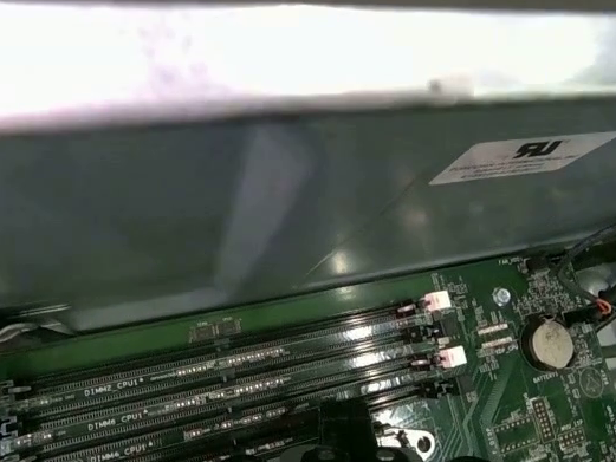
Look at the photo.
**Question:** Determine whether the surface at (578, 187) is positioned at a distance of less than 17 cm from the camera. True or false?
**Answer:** True

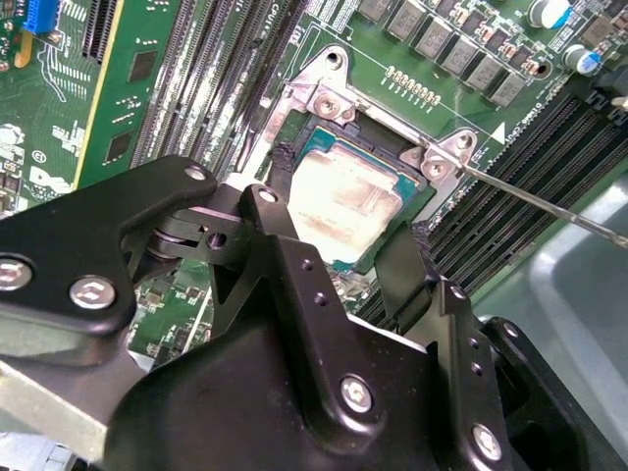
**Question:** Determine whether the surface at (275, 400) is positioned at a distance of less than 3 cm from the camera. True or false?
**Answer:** False

